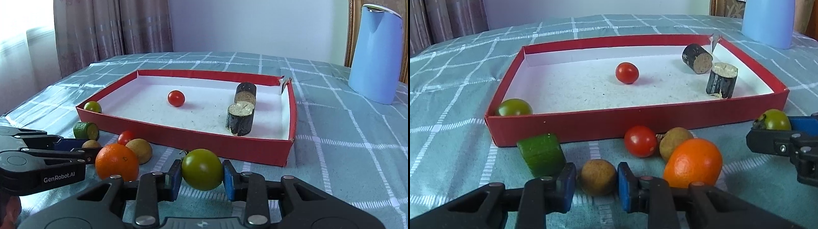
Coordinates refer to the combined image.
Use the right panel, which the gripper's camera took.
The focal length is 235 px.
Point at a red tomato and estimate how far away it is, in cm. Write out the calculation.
Position in the image: (627, 72)
Edges: (615, 73), (639, 73)
Apparent size = 639 − 615 = 24 px
Actual size ≈ 2.8 cm
Distance from the camera = focal length × actual size / apparent size = 235 × 2.8 / 24 = 27.4 cm
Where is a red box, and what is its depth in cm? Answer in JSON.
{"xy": [573, 130], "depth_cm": 18.9}
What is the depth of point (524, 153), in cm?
15.6
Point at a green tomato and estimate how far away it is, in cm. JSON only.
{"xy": [774, 120], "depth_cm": 14.4}
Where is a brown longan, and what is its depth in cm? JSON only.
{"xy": [598, 177], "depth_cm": 14.1}
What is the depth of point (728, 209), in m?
0.07
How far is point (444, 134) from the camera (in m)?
0.21
